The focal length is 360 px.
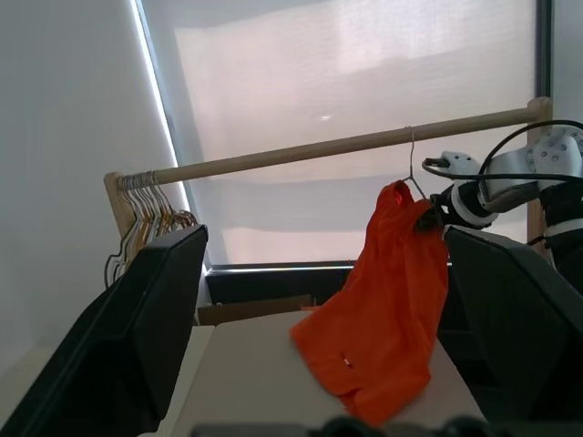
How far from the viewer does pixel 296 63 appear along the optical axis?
105.3cm

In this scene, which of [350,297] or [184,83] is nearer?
[350,297]

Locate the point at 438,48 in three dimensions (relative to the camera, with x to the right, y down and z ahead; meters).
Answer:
(0.395, -0.453, 0.945)

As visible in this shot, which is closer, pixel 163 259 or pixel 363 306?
pixel 163 259

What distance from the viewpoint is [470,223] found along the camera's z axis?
1.420 feet

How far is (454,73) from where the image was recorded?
3.135 feet

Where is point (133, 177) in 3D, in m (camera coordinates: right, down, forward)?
(-0.295, -0.079, 0.676)

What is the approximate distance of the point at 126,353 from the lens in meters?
0.06

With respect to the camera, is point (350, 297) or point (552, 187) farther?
point (350, 297)

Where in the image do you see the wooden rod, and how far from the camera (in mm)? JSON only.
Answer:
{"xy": [347, 144], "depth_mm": 616}

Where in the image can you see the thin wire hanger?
(411,171)

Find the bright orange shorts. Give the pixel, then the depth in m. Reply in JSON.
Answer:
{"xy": [383, 309], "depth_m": 0.536}

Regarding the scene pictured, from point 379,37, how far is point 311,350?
0.84 meters

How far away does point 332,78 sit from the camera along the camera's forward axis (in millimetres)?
1045

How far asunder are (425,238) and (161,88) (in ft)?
3.42

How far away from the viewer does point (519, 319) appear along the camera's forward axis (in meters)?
0.07

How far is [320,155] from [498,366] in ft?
1.90

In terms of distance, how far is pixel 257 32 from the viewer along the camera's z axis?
3.438 ft

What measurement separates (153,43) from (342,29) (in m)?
0.60

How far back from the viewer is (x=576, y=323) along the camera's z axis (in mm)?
61
